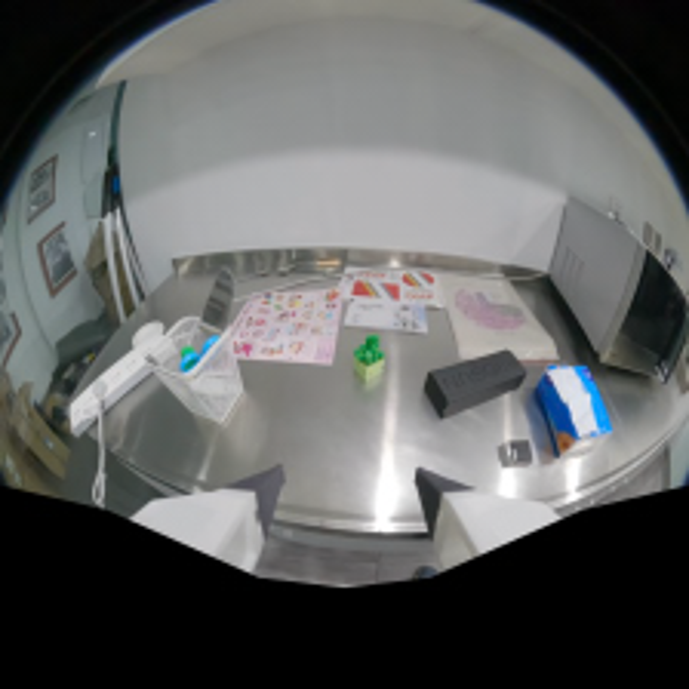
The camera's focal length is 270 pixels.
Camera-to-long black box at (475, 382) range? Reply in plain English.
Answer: It's roughly 329 millimetres from the lens.
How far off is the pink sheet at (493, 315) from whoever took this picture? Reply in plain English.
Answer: Estimated at 492 millimetres.
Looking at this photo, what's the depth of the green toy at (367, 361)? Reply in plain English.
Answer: That's 371 millimetres.
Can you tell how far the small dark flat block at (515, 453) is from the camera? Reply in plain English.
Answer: Depth: 269 millimetres.
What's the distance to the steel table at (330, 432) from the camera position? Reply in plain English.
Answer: The steel table at (330, 432) sits about 327 millimetres away.
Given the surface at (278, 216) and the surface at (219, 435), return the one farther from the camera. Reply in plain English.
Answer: I think the surface at (278, 216).
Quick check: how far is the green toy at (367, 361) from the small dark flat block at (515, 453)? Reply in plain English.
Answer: They're about 239 millimetres apart.
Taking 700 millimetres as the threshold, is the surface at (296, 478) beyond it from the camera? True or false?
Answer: False.
